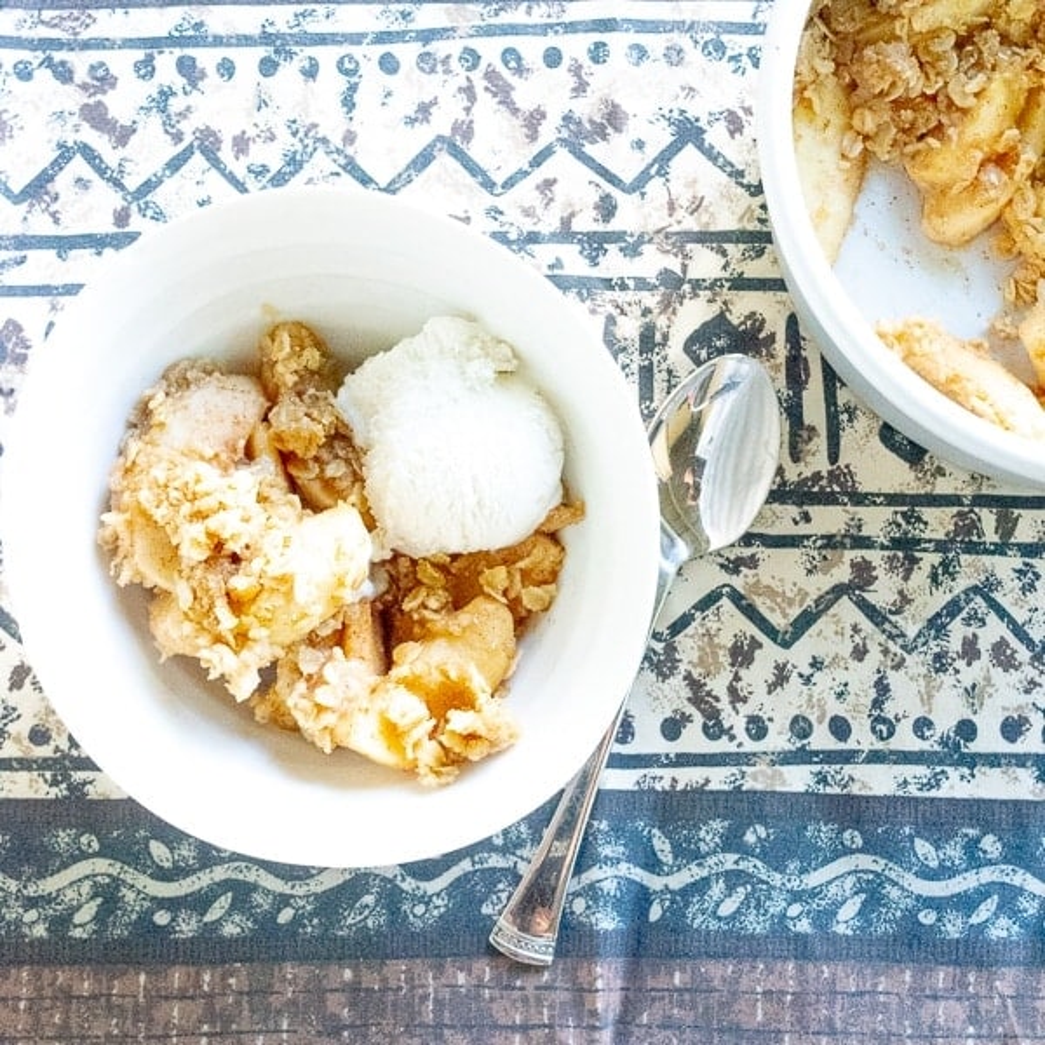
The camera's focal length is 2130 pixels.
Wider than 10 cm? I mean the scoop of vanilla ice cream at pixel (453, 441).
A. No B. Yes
A. No
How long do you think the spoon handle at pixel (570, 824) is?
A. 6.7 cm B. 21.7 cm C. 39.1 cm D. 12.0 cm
D. 12.0 cm
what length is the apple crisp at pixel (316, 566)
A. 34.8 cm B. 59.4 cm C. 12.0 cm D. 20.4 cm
C. 12.0 cm
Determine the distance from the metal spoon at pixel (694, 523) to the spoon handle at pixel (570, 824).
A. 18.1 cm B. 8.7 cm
B. 8.7 cm
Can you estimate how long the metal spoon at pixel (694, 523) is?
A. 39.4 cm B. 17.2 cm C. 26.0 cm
B. 17.2 cm
